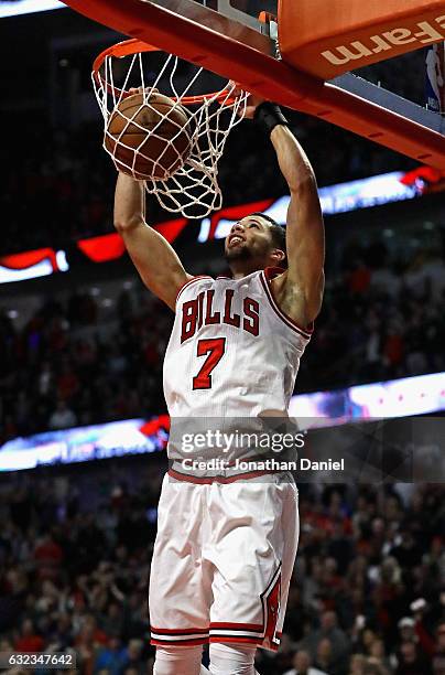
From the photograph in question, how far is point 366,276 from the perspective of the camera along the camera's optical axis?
15.9 metres

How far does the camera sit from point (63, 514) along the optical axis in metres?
14.2

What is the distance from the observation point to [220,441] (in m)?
4.16

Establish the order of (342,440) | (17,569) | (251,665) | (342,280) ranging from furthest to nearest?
(342,280) → (17,569) → (342,440) → (251,665)

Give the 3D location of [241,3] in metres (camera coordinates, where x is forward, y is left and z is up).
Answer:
(4.17, -0.07, 1.20)

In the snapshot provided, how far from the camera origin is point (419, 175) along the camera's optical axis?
53.1 ft

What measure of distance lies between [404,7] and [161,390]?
1188 cm

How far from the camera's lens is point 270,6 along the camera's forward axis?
4.31 meters

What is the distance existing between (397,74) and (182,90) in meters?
0.87

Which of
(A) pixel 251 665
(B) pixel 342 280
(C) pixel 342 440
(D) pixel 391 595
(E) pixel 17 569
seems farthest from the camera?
(B) pixel 342 280

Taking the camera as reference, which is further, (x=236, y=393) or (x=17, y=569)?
(x=17, y=569)

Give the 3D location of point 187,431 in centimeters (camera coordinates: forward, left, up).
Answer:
(421, 13, -34)

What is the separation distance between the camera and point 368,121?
15.0ft

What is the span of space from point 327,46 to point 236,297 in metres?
0.98

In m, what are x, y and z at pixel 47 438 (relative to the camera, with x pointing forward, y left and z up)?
(15.84, 2.38, -1.37)

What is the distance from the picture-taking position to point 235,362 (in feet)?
13.9

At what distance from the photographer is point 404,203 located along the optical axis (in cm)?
1695

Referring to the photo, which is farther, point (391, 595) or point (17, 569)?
point (17, 569)

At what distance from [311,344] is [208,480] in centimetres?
1112

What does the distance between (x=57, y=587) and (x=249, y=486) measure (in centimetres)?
857

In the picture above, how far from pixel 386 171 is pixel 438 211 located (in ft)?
4.83

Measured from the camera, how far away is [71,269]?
726 inches

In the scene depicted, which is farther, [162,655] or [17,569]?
[17,569]
